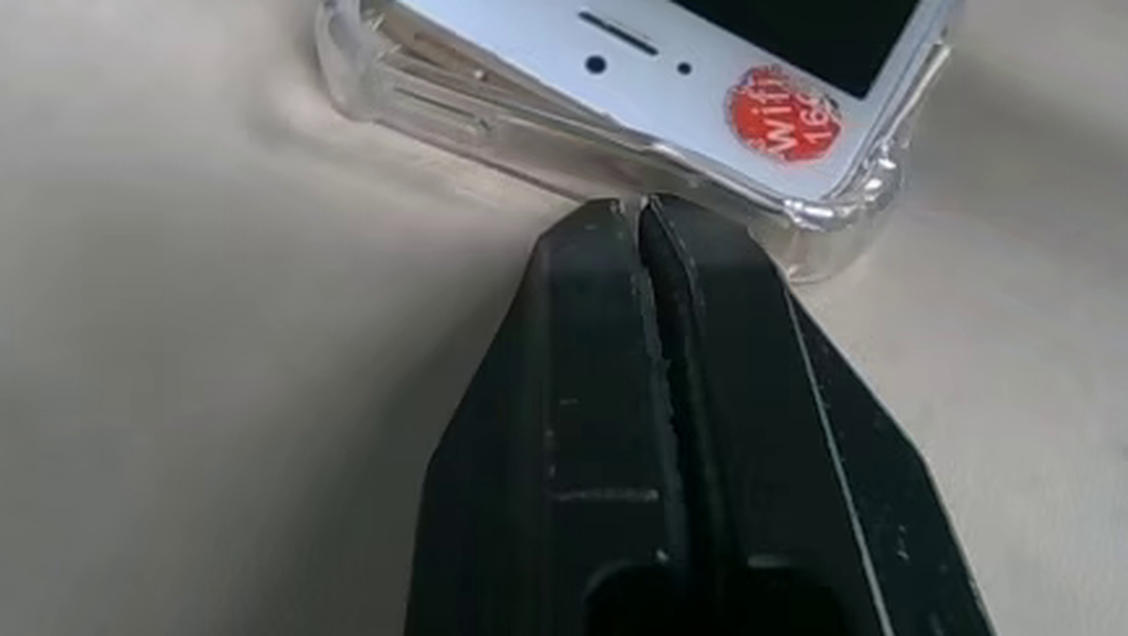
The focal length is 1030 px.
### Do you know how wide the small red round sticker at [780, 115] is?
0.5 inches.

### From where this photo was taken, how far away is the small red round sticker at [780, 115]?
4.1 inches.

